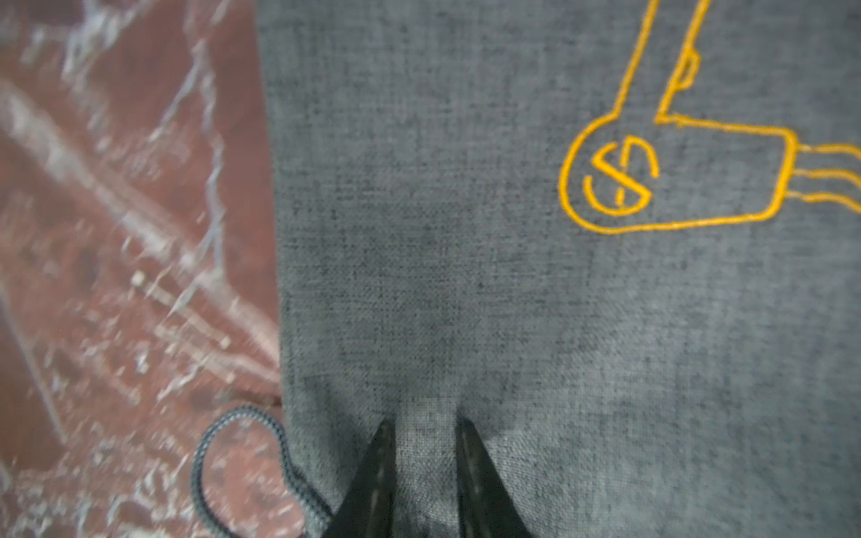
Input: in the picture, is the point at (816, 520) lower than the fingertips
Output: Yes.
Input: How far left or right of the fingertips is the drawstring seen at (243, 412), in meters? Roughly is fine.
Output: Roughly 0.06 meters left.
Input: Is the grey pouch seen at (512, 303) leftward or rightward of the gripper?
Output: Right.
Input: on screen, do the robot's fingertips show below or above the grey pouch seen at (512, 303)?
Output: In the image, the robot's fingertips are below the grey pouch seen at (512, 303).
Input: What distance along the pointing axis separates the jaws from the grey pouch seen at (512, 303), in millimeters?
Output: That'd be 8 millimeters.
